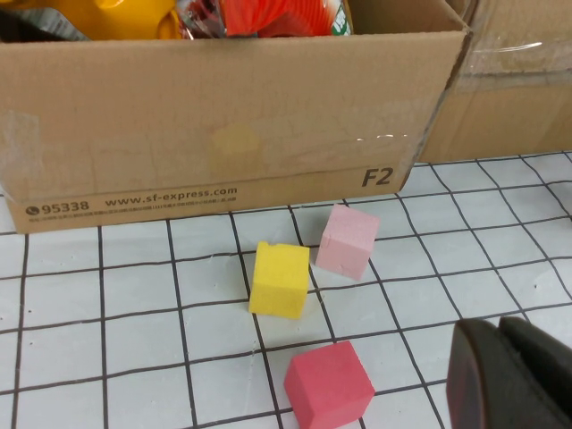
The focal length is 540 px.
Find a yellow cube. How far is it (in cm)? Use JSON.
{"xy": [279, 294], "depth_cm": 36.4}
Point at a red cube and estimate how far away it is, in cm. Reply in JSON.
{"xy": [331, 391], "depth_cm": 31.0}
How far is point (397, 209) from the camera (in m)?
0.476
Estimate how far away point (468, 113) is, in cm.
47.4
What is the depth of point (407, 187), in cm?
49.6
